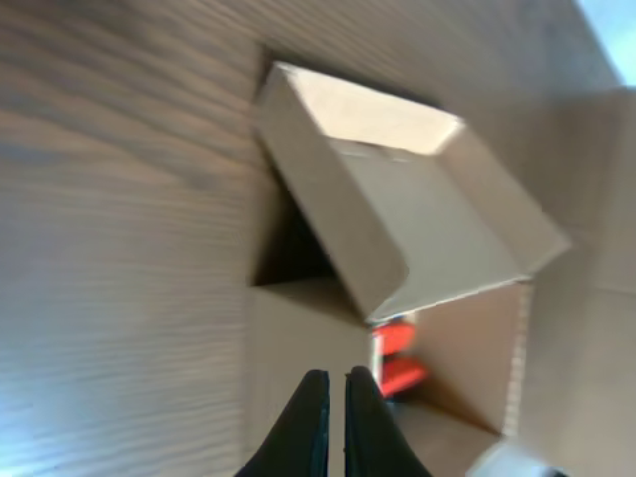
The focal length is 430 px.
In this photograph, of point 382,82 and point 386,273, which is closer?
point 386,273

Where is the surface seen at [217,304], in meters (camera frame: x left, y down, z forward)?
(0.058, 0.038, 0.253)

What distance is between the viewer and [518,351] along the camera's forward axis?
1.085ft

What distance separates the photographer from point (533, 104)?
54.6 cm

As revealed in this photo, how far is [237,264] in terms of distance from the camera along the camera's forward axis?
259 millimetres

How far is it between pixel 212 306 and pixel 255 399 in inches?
2.60

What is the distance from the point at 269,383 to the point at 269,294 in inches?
2.08

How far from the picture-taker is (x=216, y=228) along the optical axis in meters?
0.247

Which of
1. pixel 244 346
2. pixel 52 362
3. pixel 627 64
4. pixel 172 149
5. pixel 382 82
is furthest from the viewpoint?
pixel 627 64

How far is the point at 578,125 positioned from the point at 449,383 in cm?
55.2

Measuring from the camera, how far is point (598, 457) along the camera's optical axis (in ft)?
2.912

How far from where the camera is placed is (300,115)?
0.221 metres

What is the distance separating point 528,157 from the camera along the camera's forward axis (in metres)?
0.559

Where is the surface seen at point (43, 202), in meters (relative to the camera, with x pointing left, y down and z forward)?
(0.117, -0.016, 0.186)

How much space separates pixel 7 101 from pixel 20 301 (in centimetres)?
8.2

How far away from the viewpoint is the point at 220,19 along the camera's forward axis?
232mm

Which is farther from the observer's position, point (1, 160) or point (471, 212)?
point (471, 212)

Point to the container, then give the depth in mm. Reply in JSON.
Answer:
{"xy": [410, 227], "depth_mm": 271}
